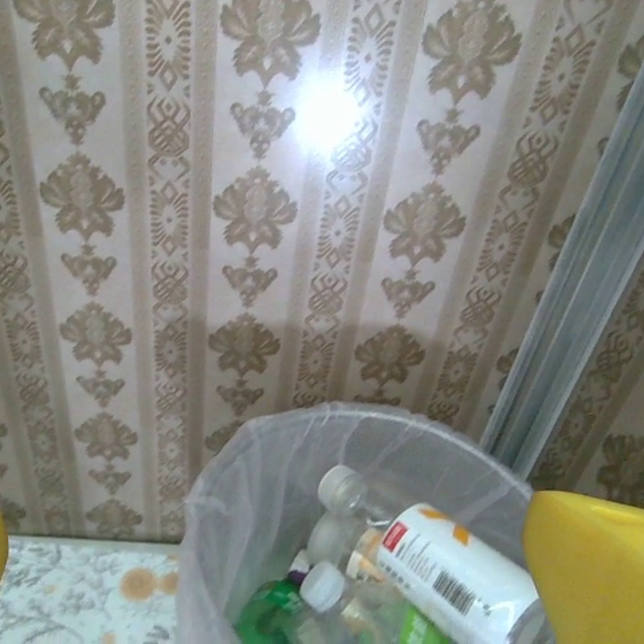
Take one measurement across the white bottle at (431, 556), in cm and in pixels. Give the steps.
True size ~ 6.3 cm
Edges: (405, 595), (454, 523)
Size in pixels = sqrt((454 - 405)**2 + (595 - 523)**2) = 87 px
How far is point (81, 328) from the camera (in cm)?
49.4
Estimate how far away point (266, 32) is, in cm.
36.1
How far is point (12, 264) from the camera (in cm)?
45.8
